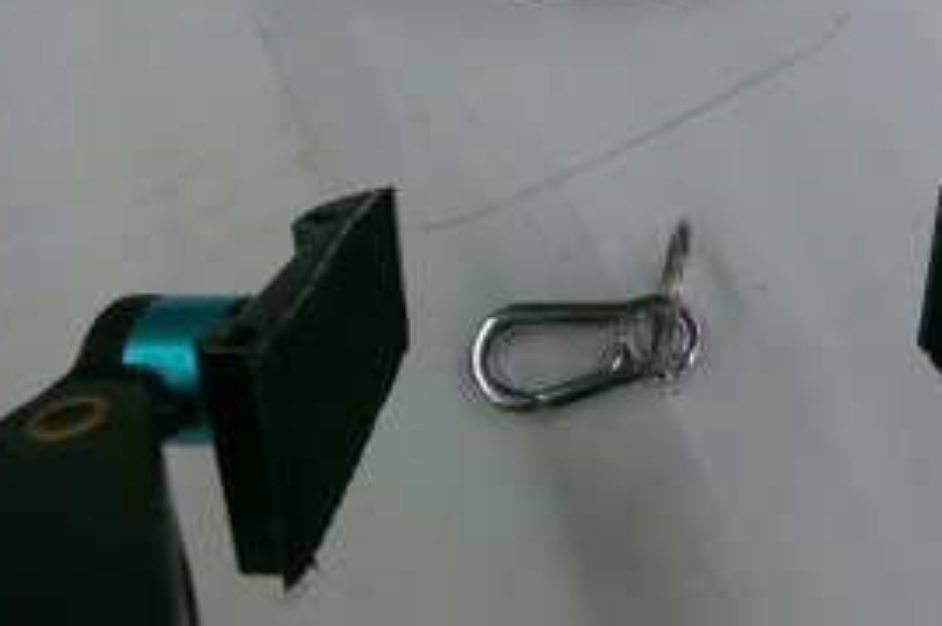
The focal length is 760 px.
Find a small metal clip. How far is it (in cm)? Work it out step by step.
Location: (653, 365)
Edge pixels: (487, 394), (682, 299)
Apparent size = sqrt((682 - 487)^2 + (394 - 299)^2) = 217 px
Physical size: about 4.5 cm
Distance from the camera = focal length * physical size / apparent size = 760 * 4.5 / 217 = 15.8 cm
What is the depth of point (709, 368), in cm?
15.6
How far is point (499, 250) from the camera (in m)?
0.168
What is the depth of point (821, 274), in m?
0.162
